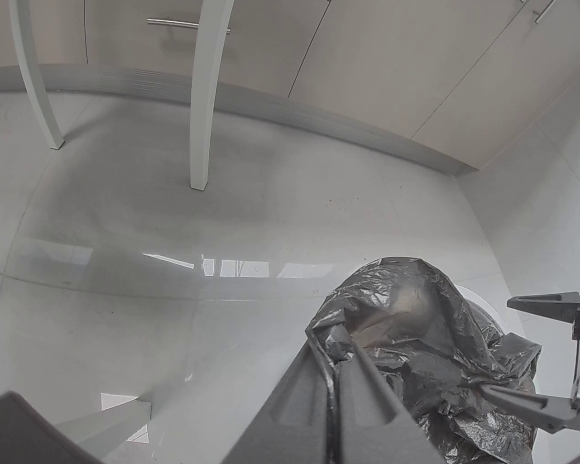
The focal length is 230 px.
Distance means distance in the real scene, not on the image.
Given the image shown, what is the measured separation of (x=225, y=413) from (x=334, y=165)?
1.870 feet

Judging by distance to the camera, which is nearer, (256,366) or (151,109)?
(256,366)

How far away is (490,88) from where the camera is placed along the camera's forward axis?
0.415 m

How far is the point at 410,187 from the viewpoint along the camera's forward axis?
0.672 meters

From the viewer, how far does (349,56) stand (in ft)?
1.292

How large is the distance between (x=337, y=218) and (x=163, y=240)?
0.347 metres

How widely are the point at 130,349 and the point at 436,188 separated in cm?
93.2

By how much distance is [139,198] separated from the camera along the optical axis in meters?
0.389

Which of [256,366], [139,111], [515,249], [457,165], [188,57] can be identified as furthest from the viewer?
[457,165]

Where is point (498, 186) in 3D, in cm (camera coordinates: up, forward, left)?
(16.0, 64.5, -75.7)

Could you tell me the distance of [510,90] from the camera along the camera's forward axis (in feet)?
1.337

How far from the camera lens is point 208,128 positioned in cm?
32.7

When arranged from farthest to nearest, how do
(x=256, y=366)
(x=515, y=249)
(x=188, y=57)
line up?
1. (x=515, y=249)
2. (x=188, y=57)
3. (x=256, y=366)

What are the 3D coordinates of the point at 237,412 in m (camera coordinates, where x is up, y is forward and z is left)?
(-0.244, 0.277, 0.079)

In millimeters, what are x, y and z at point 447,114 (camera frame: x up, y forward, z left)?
(326, 510, -427)

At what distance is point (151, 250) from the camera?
35.7 cm

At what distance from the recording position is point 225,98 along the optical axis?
52.4cm

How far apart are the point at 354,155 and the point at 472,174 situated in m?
0.548

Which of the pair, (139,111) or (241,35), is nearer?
(241,35)

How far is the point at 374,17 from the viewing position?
317mm

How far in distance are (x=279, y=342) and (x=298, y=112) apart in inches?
21.09

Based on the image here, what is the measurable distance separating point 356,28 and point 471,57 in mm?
296

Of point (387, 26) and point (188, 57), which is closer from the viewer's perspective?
point (387, 26)
